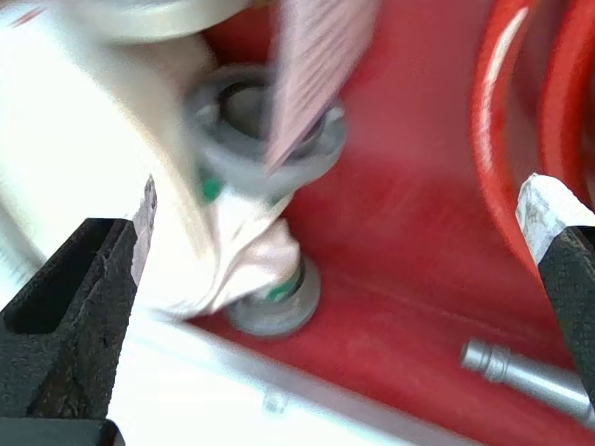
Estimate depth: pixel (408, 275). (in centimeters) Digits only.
50.4
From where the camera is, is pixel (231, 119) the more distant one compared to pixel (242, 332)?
no
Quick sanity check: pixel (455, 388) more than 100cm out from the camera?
no
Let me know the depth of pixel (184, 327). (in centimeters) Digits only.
45.3
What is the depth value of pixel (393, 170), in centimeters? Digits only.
39.6
